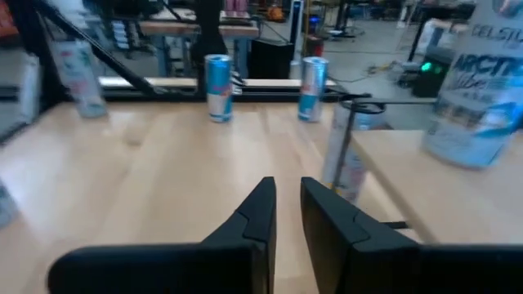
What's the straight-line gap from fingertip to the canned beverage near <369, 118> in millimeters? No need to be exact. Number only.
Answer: 205
